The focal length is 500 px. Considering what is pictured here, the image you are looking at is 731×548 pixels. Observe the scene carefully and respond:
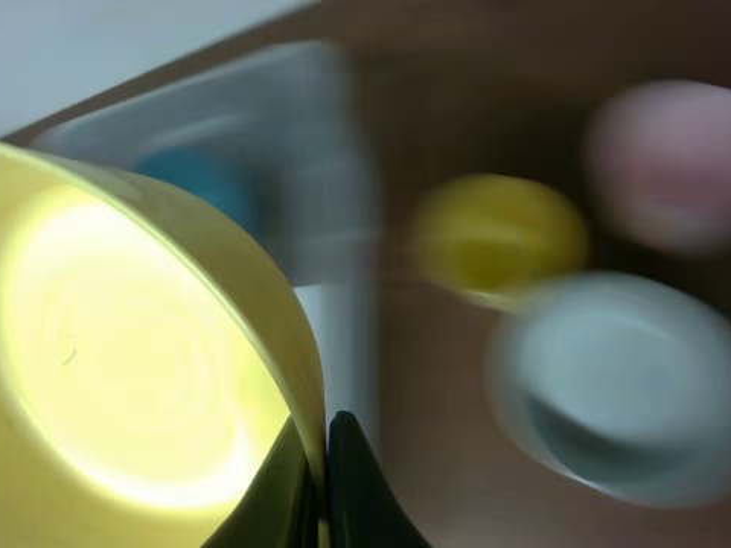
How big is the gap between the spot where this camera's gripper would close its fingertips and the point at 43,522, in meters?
0.10

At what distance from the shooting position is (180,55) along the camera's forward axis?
1.913 feet

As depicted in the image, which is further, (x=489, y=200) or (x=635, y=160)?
(x=635, y=160)

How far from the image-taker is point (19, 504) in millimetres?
128

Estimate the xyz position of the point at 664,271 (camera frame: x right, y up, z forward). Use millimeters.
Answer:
(193, 2, 338)

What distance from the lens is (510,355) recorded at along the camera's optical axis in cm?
35.5

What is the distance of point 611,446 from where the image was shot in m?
0.32

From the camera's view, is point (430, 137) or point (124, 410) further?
point (430, 137)

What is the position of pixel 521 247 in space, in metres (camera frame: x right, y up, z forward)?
(0.093, 0.016, 0.307)

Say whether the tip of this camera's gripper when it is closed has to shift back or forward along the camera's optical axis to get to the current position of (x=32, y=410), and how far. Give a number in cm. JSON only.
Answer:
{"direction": "forward", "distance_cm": 4.0}

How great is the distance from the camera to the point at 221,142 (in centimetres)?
39.4

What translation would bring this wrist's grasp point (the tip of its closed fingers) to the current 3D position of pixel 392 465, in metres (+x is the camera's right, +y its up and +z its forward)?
(0.028, -0.104, 0.266)

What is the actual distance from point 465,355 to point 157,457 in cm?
26.7

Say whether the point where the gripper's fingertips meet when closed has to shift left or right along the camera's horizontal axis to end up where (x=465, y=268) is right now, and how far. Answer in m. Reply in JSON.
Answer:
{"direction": "right", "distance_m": 0.070}

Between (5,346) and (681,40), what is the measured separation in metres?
0.46

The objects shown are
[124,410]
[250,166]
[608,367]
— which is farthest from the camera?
[250,166]

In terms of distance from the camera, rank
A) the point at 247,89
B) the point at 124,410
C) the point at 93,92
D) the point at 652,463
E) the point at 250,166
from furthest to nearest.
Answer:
the point at 93,92 > the point at 250,166 > the point at 247,89 > the point at 652,463 > the point at 124,410

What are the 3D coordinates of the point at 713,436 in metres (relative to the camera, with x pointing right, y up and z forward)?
(0.200, -0.094, 0.304)

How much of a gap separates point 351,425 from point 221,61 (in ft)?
1.86

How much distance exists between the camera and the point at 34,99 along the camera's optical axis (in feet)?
2.08

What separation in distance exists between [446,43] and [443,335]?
0.27 m

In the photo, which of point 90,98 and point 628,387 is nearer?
point 628,387

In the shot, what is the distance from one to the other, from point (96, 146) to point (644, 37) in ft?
1.47

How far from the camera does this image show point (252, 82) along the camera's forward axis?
353mm

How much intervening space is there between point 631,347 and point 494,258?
4.32 inches

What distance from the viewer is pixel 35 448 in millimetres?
134

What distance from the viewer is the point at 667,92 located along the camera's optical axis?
372 mm
